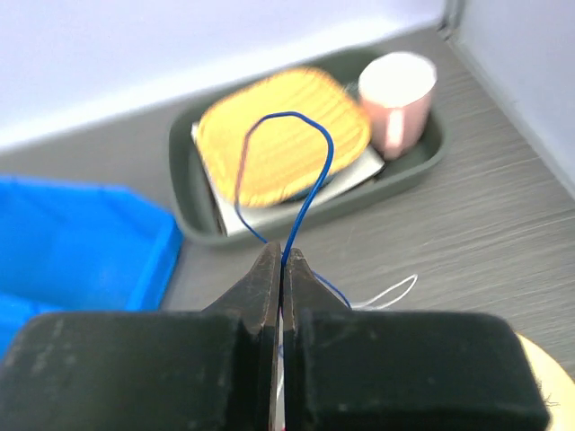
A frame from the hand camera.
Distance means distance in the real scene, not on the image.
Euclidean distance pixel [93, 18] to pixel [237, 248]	0.43 m
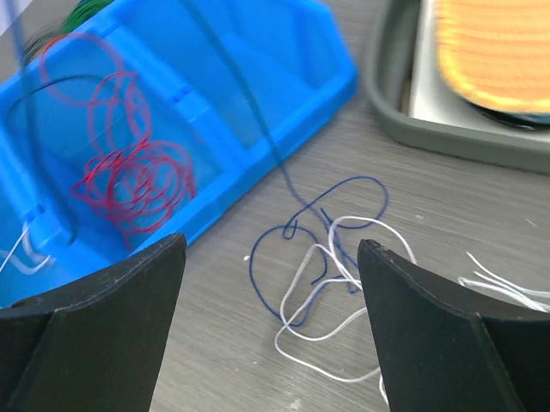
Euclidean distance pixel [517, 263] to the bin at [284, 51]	0.33 m
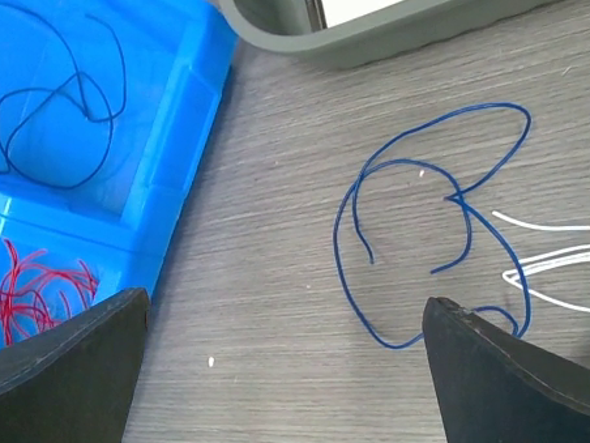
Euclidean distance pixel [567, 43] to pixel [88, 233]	0.27 m
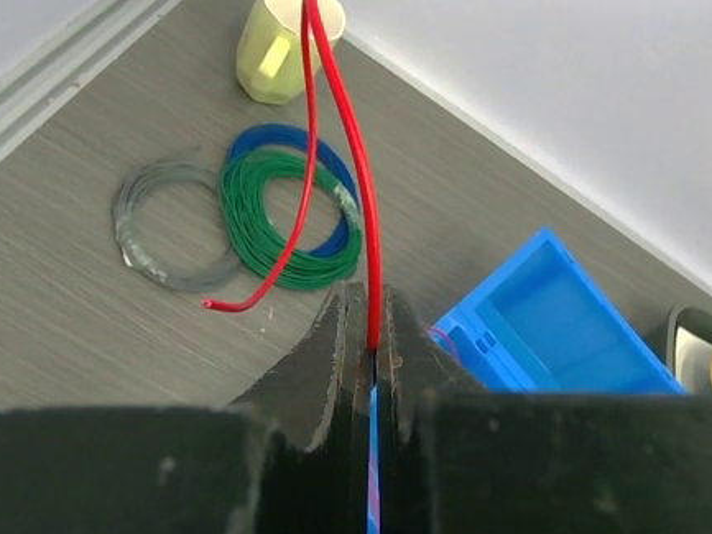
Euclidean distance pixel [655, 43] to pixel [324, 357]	0.70 m
